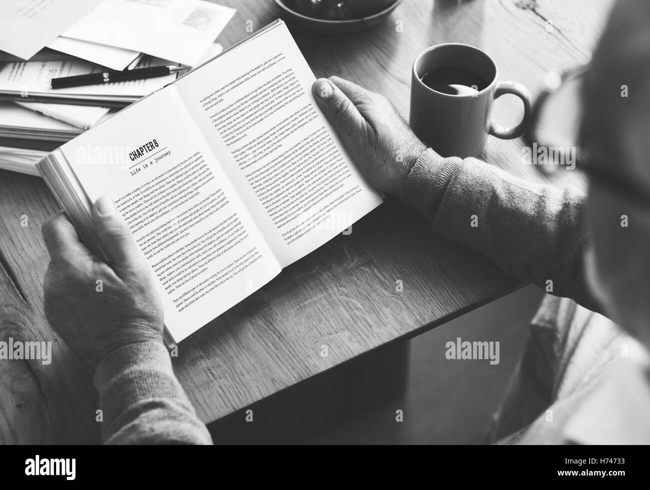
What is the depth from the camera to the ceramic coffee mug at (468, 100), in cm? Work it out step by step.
Edges: (410, 100), (531, 100)
True size across the view ~ 18.0 cm
Apparent size = 531 - 410 = 121 px
Focal length ~ 540 px
Depth = focal length * true size / apparent size = 540 * 18.0 / 121 = 80.3 cm
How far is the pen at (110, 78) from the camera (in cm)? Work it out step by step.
Edges: (50, 84), (188, 68)
True size across the view ~ 22.1 cm
Apparent size = sqrt((188 - 50)**2 + (84 - 68)**2) = 139 px
Depth = focal length * true size / apparent size = 540 * 22.1 / 139 = 85.9 cm
